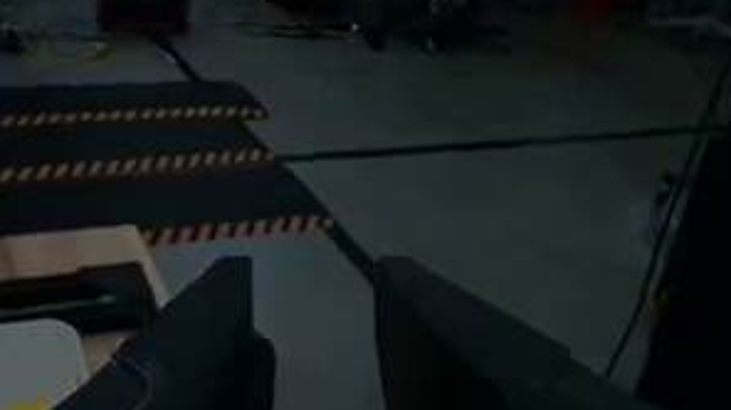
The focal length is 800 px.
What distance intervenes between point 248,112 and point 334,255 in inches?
45.90

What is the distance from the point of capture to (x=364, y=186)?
305.1 cm

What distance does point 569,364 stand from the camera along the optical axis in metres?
0.080

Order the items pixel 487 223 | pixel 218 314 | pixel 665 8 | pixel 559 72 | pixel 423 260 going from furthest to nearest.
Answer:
pixel 665 8, pixel 559 72, pixel 487 223, pixel 423 260, pixel 218 314

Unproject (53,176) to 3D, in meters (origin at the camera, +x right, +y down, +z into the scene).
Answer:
(-1.087, -0.095, 2.680)

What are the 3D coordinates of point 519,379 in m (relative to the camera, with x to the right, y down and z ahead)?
(0.013, 0.015, 0.075)

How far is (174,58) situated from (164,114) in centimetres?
80.6

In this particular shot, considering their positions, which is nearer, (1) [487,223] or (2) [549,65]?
(1) [487,223]

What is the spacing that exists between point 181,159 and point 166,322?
296.9cm

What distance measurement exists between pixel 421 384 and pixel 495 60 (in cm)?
482.7

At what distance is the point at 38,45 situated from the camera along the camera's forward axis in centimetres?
389.7

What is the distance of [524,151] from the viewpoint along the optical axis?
11.797ft

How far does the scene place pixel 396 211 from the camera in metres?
2.908

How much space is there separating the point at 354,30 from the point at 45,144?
2.457 m

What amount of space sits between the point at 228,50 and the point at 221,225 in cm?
192.9

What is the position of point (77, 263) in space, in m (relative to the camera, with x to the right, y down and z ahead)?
(-0.282, 0.058, 0.764)

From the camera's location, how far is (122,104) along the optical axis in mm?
3345

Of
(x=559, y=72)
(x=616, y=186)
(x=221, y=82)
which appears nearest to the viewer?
(x=616, y=186)

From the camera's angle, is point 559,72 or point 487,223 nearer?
point 487,223

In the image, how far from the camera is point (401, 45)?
4806mm

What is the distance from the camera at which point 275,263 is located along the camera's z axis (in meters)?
2.470

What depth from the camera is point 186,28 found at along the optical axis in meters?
4.501

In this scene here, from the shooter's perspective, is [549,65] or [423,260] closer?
[423,260]
